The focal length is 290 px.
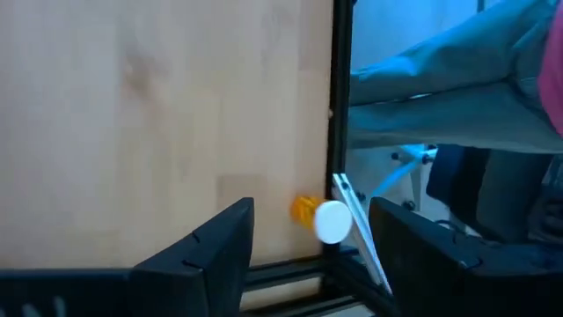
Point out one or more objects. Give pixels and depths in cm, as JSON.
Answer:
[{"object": "orange bottle", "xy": [321, 217], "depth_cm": 29.5}]

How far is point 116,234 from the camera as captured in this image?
0.894 feet

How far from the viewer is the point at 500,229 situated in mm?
908

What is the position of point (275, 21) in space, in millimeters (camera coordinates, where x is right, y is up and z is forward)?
(-10, 159, 324)

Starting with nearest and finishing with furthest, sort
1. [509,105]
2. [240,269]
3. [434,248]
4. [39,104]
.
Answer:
1. [434,248]
2. [240,269]
3. [39,104]
4. [509,105]

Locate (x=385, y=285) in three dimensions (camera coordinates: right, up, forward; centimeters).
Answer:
(10.8, -13.3, 30.2)

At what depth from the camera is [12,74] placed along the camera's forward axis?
0.227 metres

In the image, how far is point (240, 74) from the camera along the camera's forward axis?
0.312 m

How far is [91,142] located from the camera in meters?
0.256

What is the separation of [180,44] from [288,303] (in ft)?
1.071

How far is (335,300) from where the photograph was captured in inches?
14.49

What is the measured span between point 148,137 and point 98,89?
0.194 feet

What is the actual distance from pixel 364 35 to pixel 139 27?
54.11 inches

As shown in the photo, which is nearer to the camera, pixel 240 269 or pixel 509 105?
pixel 240 269

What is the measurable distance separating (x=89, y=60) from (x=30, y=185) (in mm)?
118

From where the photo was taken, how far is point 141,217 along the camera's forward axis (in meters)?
0.281

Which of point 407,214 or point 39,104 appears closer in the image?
point 407,214

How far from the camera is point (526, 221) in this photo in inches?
34.52
